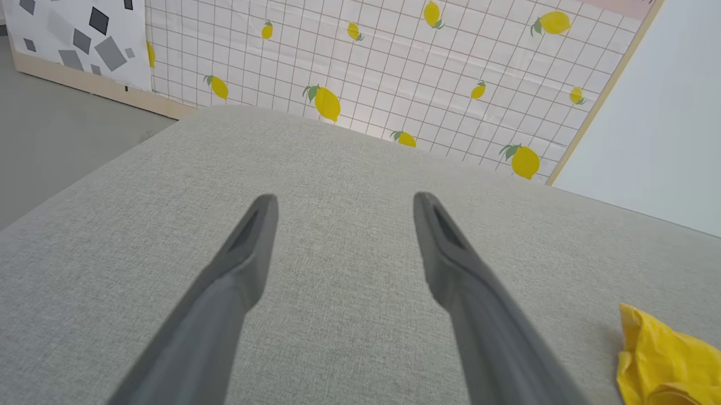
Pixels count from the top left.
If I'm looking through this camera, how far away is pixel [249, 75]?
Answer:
95.9 cm
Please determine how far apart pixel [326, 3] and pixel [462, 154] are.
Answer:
55.3 cm
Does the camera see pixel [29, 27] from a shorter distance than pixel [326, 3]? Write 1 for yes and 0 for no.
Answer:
0
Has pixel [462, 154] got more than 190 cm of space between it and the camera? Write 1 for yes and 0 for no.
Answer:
0
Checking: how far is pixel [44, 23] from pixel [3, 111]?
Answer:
31.6 cm
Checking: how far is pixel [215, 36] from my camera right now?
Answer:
90.7 cm
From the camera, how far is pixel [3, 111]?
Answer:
92.1 cm
